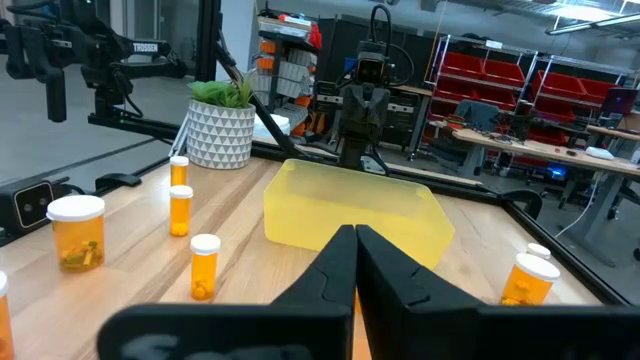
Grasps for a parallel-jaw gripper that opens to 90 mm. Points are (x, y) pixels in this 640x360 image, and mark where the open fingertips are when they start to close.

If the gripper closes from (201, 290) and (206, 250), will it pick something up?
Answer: Yes

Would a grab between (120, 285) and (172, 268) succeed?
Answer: No

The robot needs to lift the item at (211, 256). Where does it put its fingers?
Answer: [[177, 269], [229, 268]]

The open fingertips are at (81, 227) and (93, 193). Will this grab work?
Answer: No

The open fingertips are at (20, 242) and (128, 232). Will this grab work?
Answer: Yes

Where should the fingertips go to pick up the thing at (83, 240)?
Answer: [[35, 238], [118, 227]]

